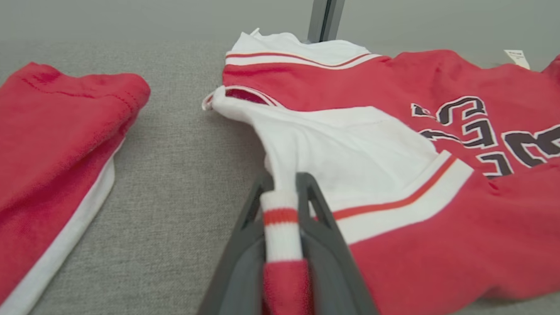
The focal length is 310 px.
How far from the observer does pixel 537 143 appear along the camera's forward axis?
210 millimetres

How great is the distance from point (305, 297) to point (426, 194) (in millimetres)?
104

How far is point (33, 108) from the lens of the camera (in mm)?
177

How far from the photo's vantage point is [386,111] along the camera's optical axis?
220 mm

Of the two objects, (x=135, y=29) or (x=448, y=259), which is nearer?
(x=448, y=259)

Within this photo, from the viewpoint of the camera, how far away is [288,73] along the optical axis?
0.808 feet

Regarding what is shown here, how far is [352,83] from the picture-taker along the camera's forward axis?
24.6 centimetres

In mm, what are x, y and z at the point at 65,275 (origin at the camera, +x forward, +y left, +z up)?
(124, 87, -48)

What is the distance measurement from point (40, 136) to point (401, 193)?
18.7cm

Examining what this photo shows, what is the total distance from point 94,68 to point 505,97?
345mm

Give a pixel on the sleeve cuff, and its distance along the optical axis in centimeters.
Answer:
(281, 228), 7.7 centimeters

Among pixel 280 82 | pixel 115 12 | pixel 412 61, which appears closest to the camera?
pixel 280 82

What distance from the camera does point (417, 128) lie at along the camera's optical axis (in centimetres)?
20.7

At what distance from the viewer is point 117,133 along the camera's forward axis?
0.164 m

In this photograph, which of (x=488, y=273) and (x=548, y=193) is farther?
(x=548, y=193)

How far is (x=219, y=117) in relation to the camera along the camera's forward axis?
0.680ft

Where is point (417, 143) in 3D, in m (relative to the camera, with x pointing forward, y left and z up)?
(0.178, -0.081, 0.008)

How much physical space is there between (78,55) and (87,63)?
24 millimetres
